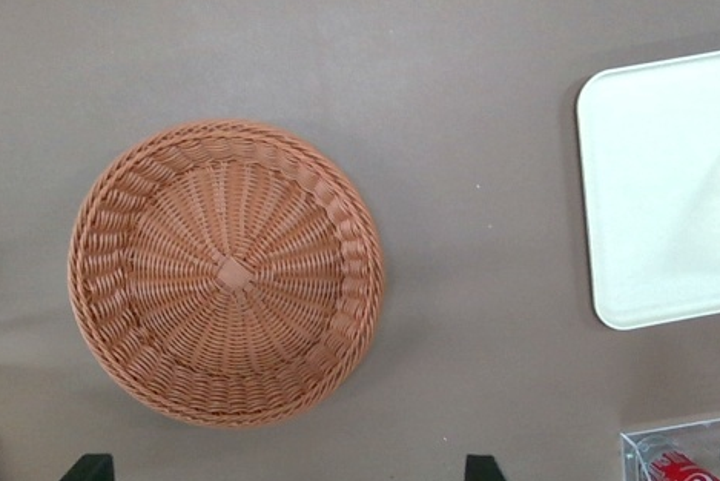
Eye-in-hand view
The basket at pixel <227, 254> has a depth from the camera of 23.3 in.
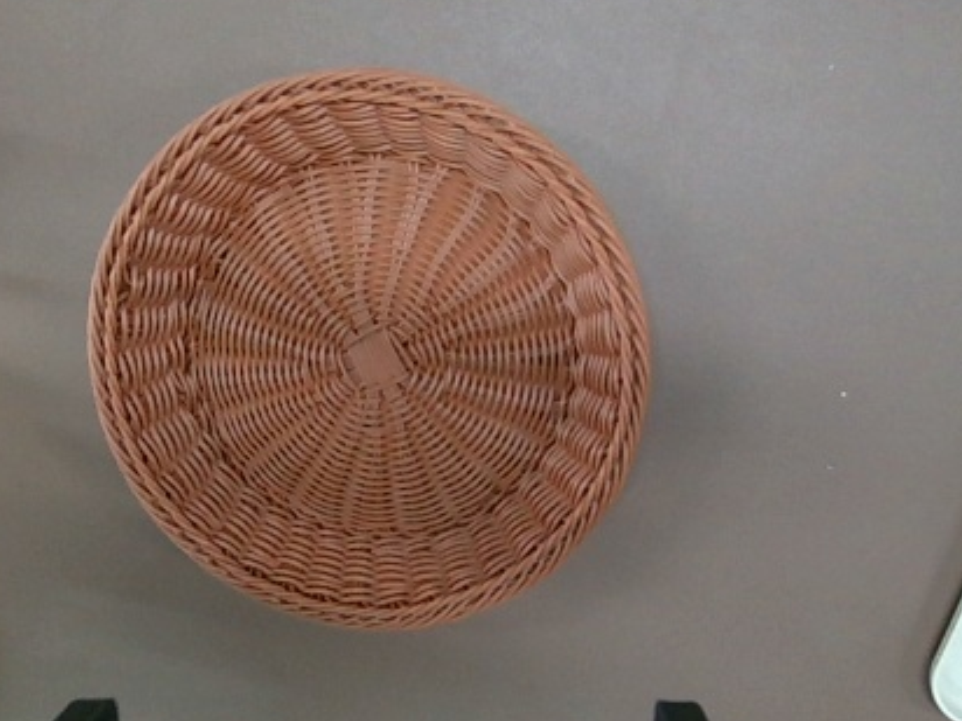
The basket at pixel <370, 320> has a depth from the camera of 19.7 in.
